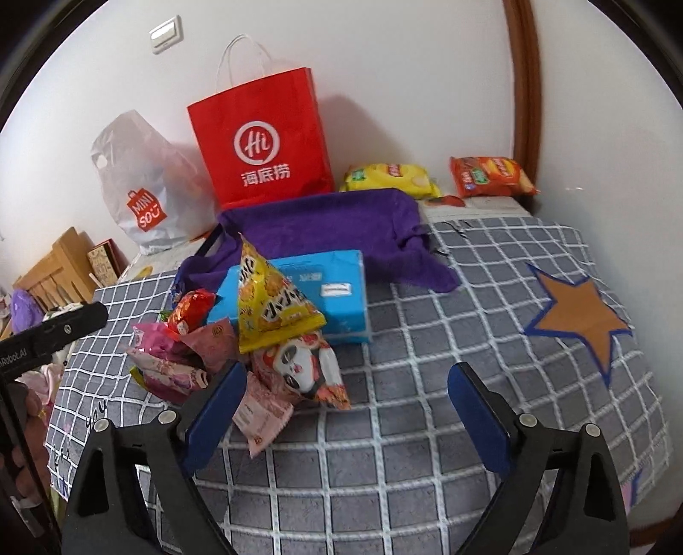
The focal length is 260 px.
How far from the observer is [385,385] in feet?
0.718

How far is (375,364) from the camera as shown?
0.237 metres

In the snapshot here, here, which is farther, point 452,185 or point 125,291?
point 452,185

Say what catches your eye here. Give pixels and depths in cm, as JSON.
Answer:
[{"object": "panda packet", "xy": [305, 367], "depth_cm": 18.7}]

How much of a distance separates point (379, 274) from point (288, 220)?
239 mm

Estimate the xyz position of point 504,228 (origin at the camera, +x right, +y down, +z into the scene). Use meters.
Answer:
(0.252, -0.099, 0.359)

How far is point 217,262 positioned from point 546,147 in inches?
28.60

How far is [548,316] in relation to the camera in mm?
231

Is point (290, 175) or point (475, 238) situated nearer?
point (475, 238)

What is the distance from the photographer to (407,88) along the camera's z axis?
1.401ft

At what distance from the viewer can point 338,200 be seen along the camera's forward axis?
0.446m

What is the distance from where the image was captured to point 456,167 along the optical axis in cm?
48.2

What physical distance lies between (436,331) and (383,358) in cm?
6.1

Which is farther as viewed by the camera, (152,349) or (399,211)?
(399,211)

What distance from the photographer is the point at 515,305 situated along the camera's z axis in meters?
0.253

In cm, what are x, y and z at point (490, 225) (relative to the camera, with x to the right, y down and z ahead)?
(22.9, -10.3, 36.6)

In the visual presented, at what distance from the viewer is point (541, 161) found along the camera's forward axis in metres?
0.442

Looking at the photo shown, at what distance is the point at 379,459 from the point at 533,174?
67.8 cm
